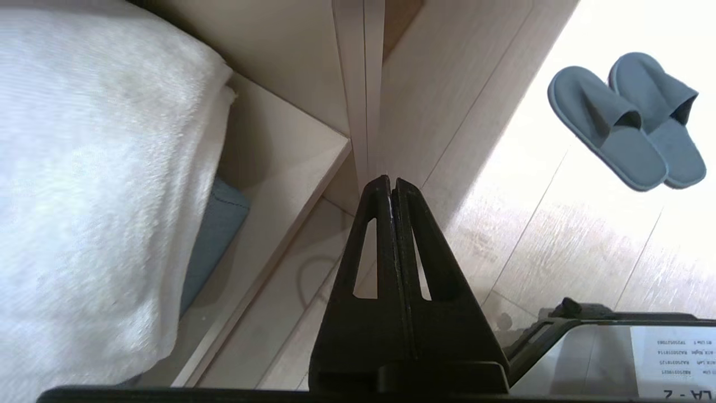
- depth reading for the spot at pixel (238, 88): 9.6 in
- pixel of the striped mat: Not visible
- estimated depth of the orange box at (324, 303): Not in this picture
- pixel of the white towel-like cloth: (95, 196)
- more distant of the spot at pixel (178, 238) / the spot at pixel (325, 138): The spot at pixel (325, 138)
